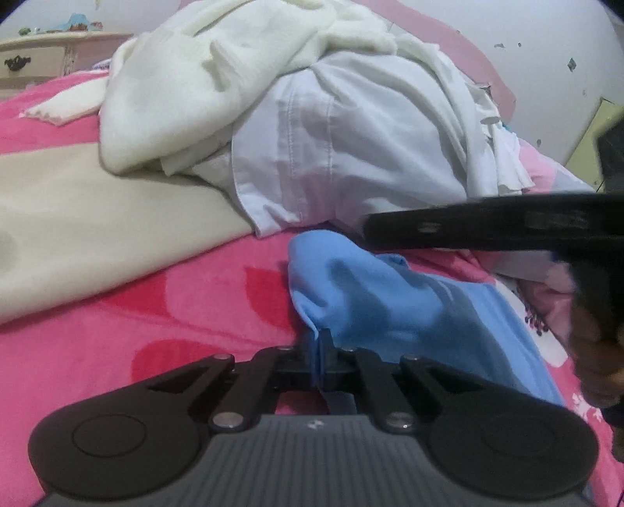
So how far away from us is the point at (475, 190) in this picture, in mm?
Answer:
258 millimeters
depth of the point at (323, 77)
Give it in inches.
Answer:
7.7 inches
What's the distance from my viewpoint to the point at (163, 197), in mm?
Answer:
185 millimeters
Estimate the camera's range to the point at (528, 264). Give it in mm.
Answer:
313 millimeters
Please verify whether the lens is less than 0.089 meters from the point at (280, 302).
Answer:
nope
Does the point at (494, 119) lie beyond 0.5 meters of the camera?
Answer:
nope
